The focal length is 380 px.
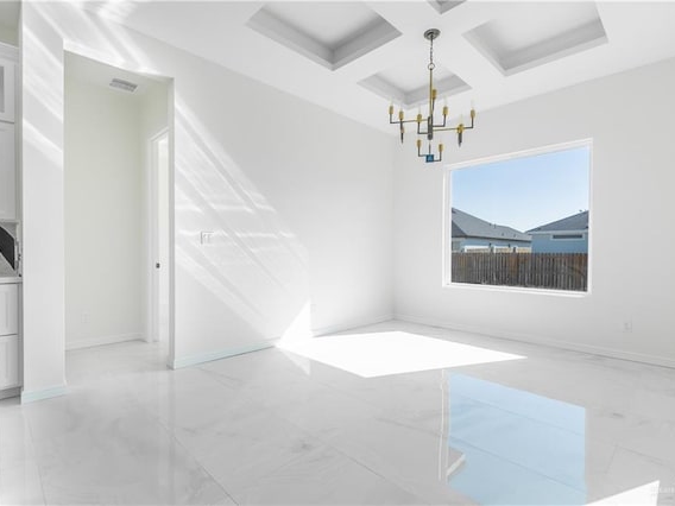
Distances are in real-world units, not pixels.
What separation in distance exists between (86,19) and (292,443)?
3.40 m

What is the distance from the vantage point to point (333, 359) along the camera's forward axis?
12.5 feet

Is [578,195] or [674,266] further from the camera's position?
[578,195]

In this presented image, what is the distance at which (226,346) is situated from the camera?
3.81m

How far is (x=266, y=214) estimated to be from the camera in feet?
13.7

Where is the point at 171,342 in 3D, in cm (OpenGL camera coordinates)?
(-149, -81, -346)

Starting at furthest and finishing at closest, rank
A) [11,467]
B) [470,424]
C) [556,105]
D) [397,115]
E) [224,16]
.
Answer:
[397,115] → [556,105] → [224,16] → [470,424] → [11,467]

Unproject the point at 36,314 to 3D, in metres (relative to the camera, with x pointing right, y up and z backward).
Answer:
(-2.14, -0.44, -2.73)

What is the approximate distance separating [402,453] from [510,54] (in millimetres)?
3830

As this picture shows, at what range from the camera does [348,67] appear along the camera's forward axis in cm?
381

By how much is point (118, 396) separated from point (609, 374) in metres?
4.00

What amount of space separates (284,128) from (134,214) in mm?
2033

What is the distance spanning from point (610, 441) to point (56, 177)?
401 cm

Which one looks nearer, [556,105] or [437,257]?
[556,105]

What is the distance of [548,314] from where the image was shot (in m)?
4.36

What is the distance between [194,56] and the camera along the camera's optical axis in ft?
11.7

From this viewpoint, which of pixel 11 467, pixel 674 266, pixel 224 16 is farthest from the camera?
pixel 674 266

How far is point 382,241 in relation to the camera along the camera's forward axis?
5754 millimetres

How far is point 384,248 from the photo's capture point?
5797mm

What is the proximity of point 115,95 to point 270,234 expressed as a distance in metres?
2.36

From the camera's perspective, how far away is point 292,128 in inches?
175

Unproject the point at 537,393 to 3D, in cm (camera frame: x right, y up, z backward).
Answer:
(152, -107, -292)

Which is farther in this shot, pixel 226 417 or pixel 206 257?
pixel 206 257
